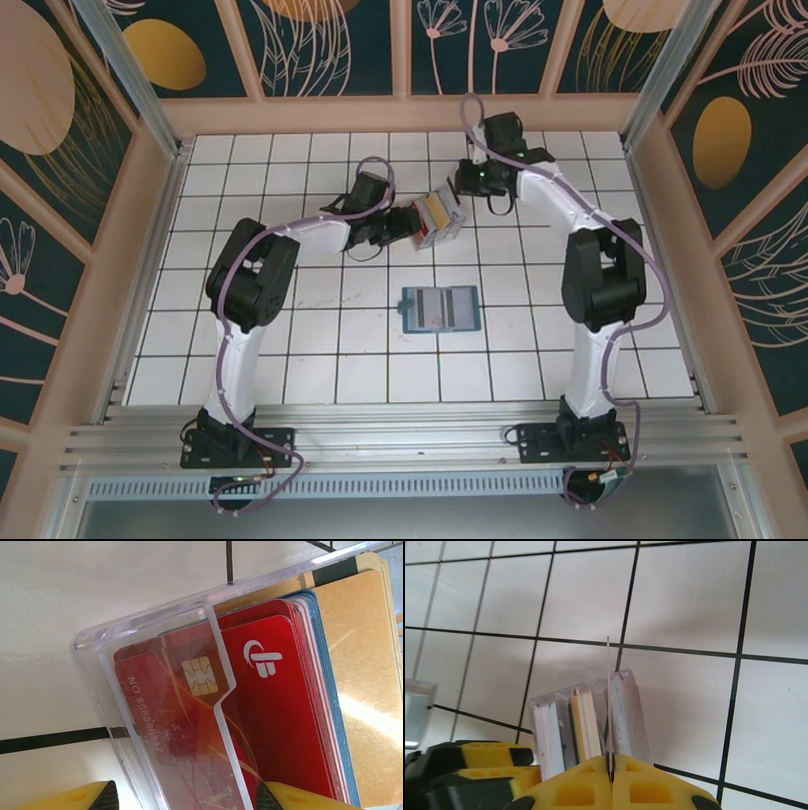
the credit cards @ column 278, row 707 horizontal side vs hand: Right
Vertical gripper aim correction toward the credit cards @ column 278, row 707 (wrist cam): Up
